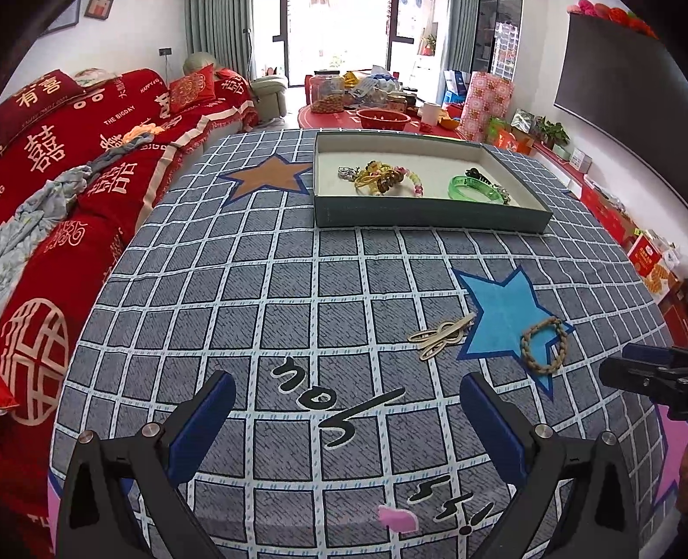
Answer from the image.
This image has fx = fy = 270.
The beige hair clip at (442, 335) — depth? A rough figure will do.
roughly 7 in
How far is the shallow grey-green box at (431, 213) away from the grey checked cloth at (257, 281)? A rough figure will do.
roughly 7 in
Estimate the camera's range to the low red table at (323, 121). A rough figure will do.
roughly 37 in
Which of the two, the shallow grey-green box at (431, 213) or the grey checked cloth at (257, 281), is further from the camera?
the shallow grey-green box
